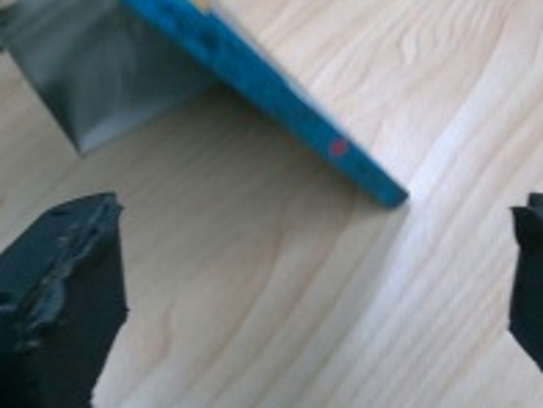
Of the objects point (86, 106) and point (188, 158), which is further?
point (86, 106)

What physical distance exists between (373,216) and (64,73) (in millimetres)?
165

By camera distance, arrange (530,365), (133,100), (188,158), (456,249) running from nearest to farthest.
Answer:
(530,365) → (456,249) → (188,158) → (133,100)

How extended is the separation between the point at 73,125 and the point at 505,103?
18.1cm

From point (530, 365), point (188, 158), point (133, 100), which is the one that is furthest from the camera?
point (133, 100)

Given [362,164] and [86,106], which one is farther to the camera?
[86,106]

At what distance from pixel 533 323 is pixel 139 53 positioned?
23.3 centimetres

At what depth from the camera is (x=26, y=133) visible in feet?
0.890

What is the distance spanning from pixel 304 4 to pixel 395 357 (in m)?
0.186

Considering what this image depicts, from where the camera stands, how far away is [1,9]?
33.3cm

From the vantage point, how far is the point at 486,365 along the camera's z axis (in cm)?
17.3

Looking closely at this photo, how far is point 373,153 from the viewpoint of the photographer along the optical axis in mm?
230

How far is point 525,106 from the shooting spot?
232 mm

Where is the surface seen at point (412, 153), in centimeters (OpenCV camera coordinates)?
(5.3, -1.9, 22.7)

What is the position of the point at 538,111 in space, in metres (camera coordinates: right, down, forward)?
(0.102, -0.035, 0.229)

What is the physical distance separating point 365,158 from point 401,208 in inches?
1.29

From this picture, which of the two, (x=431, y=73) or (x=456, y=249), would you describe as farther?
(x=431, y=73)

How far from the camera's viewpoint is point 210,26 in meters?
0.140

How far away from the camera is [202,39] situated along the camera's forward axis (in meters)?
0.141

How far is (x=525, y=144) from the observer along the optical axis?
0.220 m

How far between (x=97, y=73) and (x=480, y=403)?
8.51 inches

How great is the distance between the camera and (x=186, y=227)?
0.223 meters

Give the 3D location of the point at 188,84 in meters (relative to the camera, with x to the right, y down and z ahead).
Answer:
(-0.037, -0.053, 0.272)
